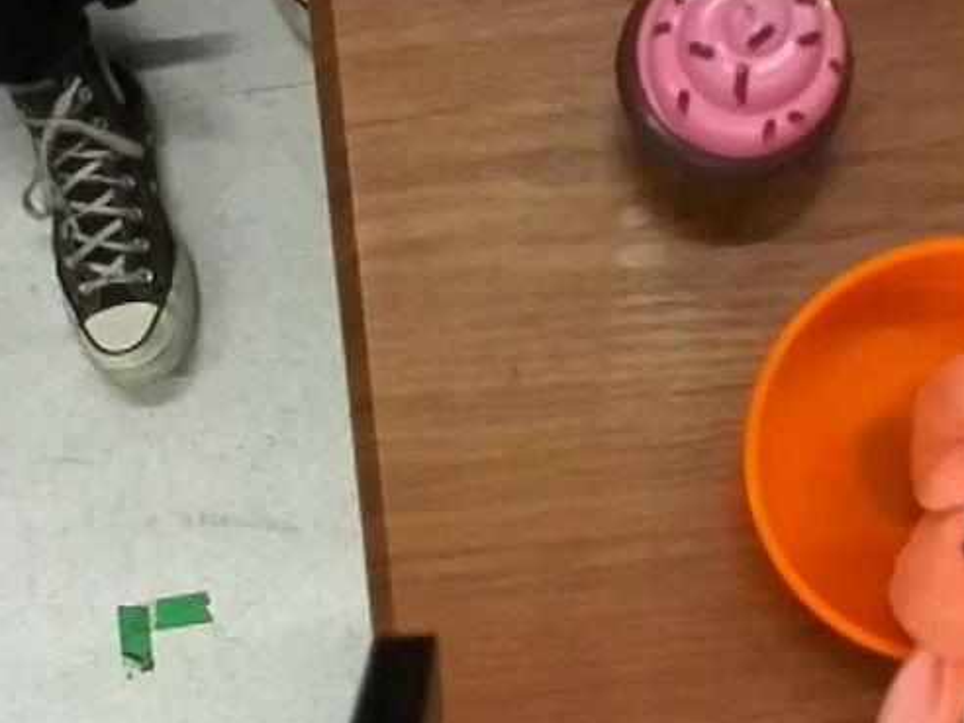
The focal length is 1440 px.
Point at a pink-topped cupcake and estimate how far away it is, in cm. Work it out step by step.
Pixel: (731, 59)
Opposite edges: (618, 59), (851, 59)
Apparent span = 851 - 618 = 233 px
Physical span ≈ 4.9 cm
Depth = focal length * physical span / apparent span = 1440 * 4.9 / 233 = 30.3 cm
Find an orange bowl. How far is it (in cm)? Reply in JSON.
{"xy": [941, 298], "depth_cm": 31.6}
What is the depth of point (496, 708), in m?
0.326
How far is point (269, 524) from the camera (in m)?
1.100
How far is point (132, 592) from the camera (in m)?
1.099
